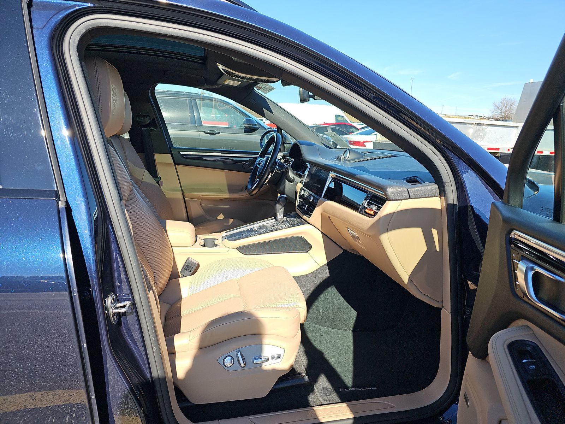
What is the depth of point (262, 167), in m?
1.98
